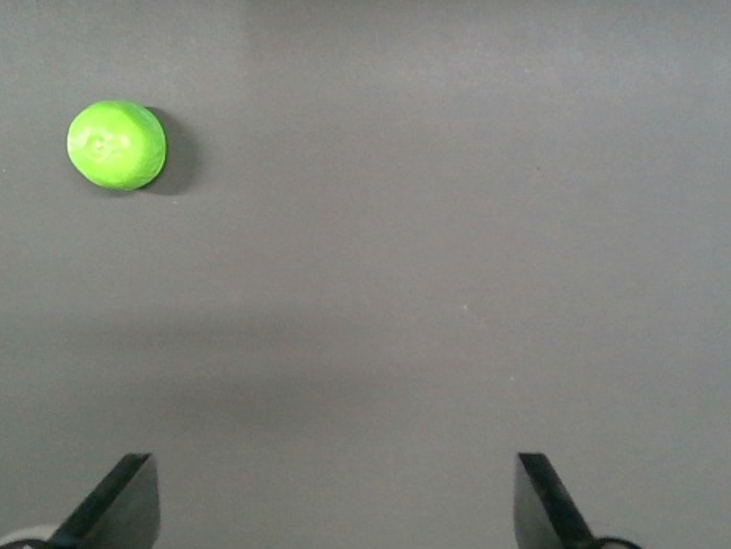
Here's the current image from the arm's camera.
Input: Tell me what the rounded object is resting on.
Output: The rounded green object is resting on a plain grey surface.
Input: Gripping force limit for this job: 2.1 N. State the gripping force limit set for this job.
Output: 2.1 N
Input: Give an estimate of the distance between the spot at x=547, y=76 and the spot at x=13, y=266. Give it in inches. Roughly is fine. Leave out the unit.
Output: 21
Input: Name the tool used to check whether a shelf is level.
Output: A spirit level
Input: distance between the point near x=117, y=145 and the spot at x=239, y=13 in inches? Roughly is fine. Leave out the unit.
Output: 6
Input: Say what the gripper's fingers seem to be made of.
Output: They seem to be made of dark plastic or rubber.
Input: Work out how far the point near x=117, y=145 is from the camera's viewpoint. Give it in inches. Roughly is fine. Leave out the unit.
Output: 20
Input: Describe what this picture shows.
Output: A small, rounded, bright green object sits on a plain grey surface, with two dark gripper fingers reaching in at the bottom edge.
